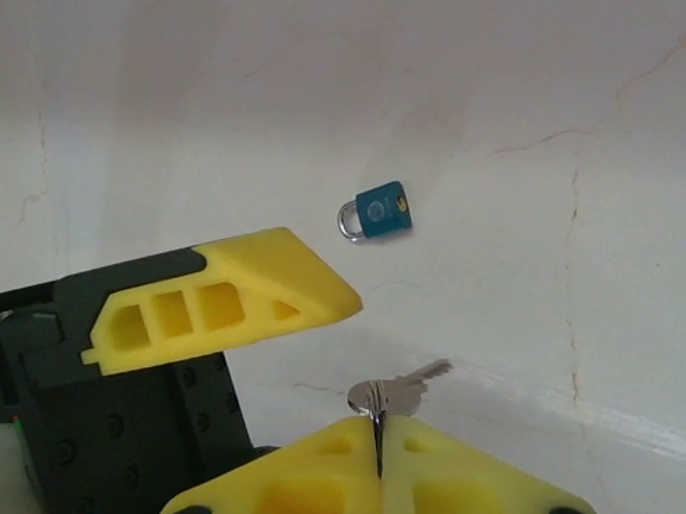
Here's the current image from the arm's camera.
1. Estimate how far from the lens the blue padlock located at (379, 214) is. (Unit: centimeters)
27.8 cm
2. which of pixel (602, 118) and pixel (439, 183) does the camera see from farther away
Pixel (439, 183)
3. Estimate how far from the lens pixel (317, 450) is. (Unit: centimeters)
7.9 cm
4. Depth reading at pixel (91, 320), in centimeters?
13.5 cm
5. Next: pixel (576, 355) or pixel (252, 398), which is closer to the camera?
Pixel (576, 355)
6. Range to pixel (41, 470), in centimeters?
14.4 cm
